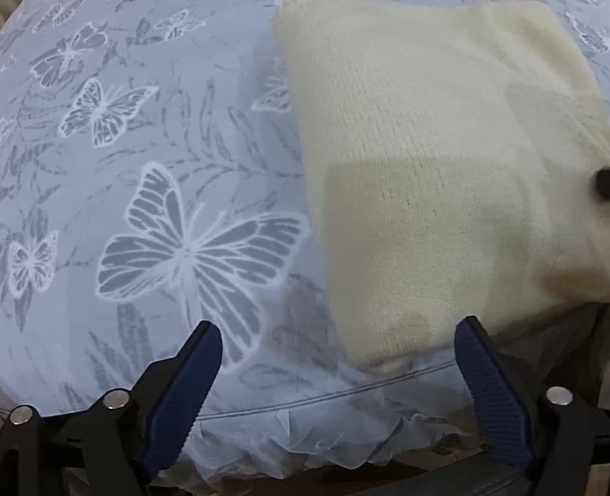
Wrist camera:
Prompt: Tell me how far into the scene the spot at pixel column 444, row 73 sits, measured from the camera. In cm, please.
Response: Approximately 18.1cm.

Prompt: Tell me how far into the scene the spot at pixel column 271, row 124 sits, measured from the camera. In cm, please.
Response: Approximately 27.5cm.

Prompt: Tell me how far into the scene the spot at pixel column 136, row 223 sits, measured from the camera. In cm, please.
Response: Approximately 25.0cm.

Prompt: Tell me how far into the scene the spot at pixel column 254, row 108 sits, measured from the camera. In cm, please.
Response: Approximately 28.4cm.

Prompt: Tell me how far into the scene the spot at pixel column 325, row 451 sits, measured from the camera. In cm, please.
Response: Approximately 23.6cm.

